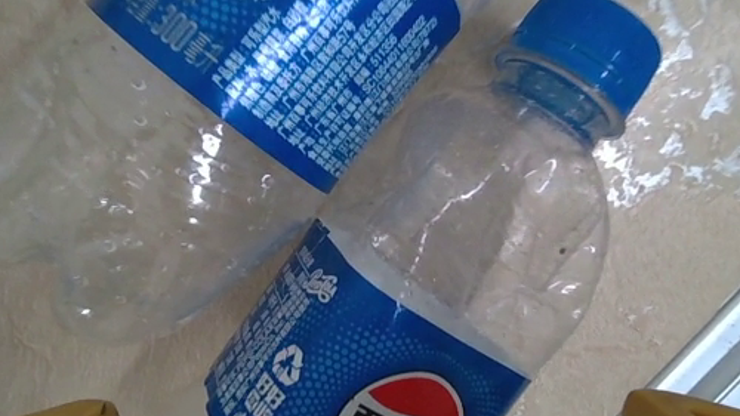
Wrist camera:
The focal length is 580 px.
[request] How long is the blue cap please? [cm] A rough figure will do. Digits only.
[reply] 3
